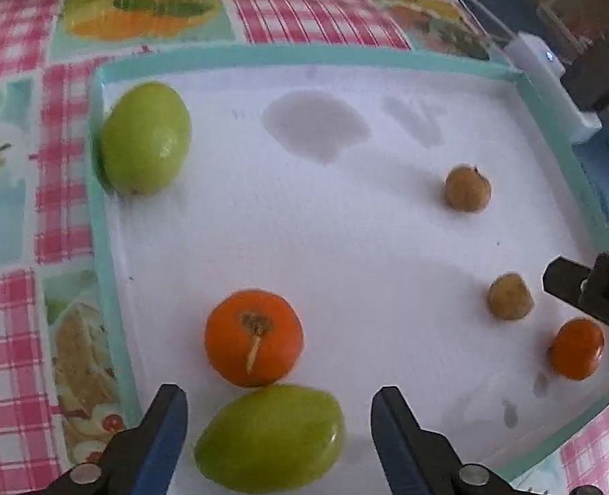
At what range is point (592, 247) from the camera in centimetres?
24.0

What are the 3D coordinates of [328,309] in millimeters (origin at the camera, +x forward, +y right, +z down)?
(179, 11, 27)

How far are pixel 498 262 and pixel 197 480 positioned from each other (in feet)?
0.626

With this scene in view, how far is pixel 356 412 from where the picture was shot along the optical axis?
164 millimetres

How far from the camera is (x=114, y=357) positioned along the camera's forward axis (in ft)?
0.405

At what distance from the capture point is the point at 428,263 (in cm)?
20.4

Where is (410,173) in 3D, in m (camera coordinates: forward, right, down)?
(0.225, 0.059, -0.042)

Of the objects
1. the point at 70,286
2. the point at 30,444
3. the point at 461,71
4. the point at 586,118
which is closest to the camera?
the point at 30,444

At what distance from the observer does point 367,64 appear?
0.753 feet

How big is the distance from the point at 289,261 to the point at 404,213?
0.070 meters

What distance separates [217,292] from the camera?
16.8 centimetres

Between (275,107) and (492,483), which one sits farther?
(275,107)

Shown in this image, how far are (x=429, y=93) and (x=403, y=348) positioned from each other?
174 millimetres

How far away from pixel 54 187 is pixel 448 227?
202mm

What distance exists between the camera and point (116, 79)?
17.6 centimetres

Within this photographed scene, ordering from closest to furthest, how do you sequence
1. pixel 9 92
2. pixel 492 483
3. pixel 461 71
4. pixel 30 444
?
pixel 492 483, pixel 30 444, pixel 9 92, pixel 461 71

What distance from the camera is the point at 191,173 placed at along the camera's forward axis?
0.613 feet

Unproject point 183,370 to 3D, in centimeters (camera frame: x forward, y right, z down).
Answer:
(15.2, -4.7, 4.7)

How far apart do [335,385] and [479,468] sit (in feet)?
0.320

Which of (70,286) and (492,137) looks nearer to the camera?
(70,286)

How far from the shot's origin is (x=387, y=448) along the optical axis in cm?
9.4

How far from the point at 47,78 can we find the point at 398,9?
279 mm

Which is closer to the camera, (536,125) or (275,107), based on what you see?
(275,107)
